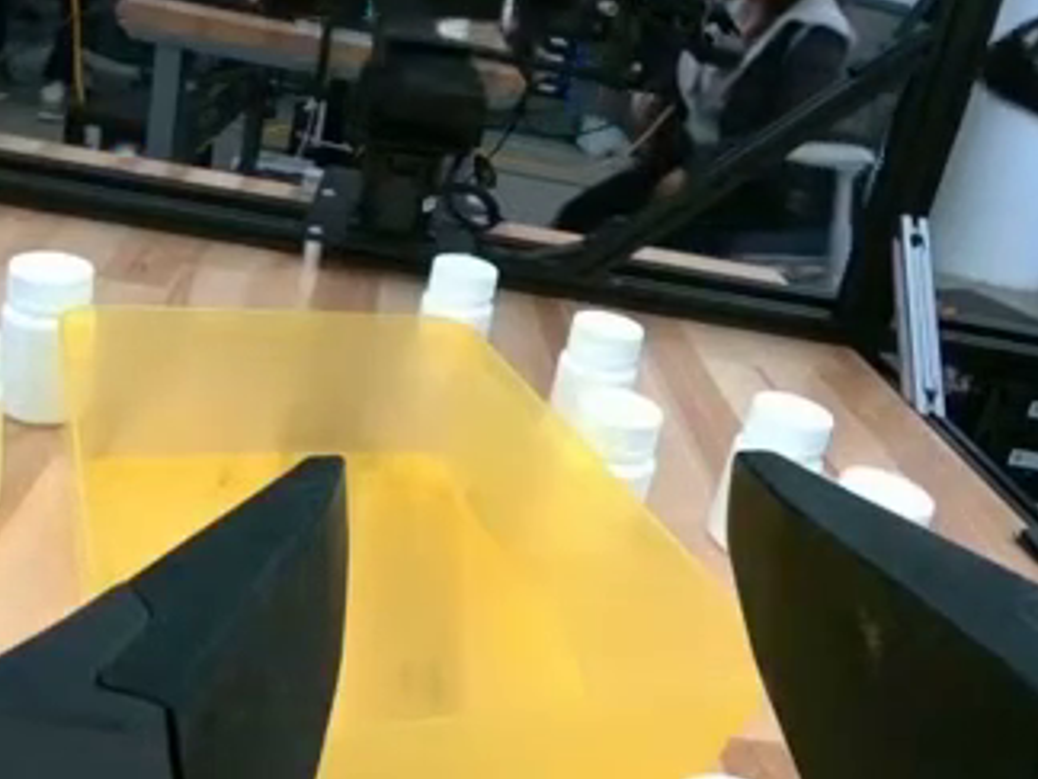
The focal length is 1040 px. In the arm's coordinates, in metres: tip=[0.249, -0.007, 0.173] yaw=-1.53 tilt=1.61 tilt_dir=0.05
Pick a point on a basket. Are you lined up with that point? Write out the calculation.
Basket: pixel (382, 533)
Where the gripper would land, going straight down: below the picture
Offset right in the picture ≈ -0.010 m
Offset up in the picture ≈ 0.291 m
Picture right, in the arm's axes = (cos(yaw), sin(yaw)) = (cos(-1.53), sin(-1.53)) = (0.041, -0.999)
Picture up, in the arm's axes = (-sin(yaw), cos(yaw)) = (0.999, 0.041)
Move = offset right × picture right + offset up × picture up = -0.010 × (0.041, -0.999) + 0.291 × (0.999, 0.041) = (0.290, 0.022) m
New position = tip + move = (0.249, -0.007) + (0.290, 0.022) = (0.539, 0.015) m
Distance to move = √(0.290² + 0.022²) = 0.291 m
Lined up (within 0.02 m)? 0.291 ≥ 0.02, so no
